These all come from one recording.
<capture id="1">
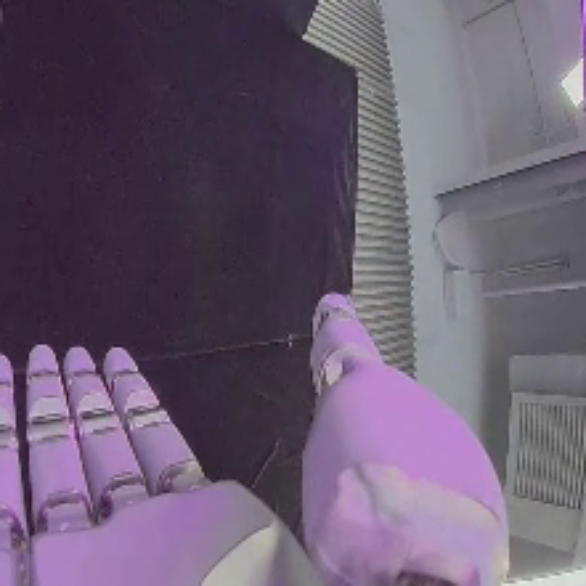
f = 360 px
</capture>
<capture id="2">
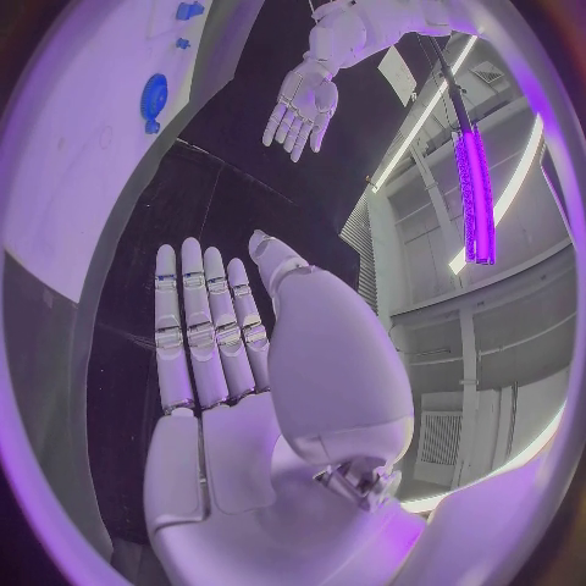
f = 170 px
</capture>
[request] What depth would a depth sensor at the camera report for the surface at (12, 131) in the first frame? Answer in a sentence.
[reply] Seen from the camera, the surface at (12, 131) in the first frame lies at a depth of 51.3 cm.
